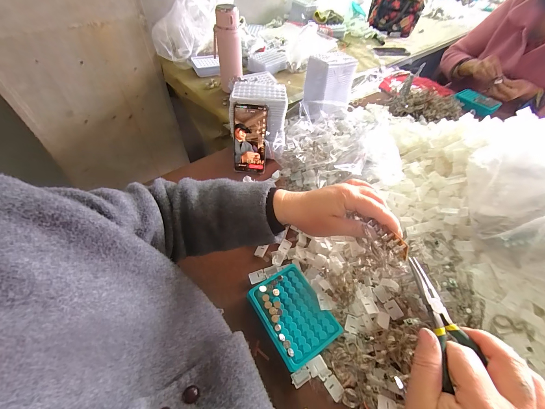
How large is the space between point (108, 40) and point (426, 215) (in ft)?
3.293

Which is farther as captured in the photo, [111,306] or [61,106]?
[61,106]

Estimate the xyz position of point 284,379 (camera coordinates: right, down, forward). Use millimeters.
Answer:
(18, 253, 342)

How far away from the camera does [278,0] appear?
1.209 meters

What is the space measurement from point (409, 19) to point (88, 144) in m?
1.694

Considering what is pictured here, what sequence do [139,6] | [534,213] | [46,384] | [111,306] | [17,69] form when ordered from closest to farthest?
1. [46,384]
2. [111,306]
3. [534,213]
4. [17,69]
5. [139,6]

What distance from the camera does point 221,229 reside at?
1.047ft

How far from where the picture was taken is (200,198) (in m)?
0.329

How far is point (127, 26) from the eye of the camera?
738mm

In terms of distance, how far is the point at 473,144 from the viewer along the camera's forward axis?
497mm

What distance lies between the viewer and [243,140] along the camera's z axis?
0.559 metres

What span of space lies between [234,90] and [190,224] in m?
0.366

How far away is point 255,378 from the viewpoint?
0.849 feet

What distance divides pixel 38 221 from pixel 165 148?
3.026 ft

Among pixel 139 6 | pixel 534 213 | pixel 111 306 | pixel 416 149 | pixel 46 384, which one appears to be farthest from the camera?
pixel 139 6

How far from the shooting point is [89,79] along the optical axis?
770 millimetres

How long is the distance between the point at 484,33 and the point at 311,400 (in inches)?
60.77

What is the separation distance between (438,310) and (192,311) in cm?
26.3

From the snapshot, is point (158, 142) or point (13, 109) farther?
point (158, 142)

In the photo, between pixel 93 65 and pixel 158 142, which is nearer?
pixel 93 65

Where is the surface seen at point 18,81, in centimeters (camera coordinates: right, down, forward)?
(-72.4, -35.1, 67.4)

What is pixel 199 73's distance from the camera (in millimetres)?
849

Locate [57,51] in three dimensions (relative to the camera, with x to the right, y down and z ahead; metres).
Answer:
(-0.624, -0.444, 0.686)
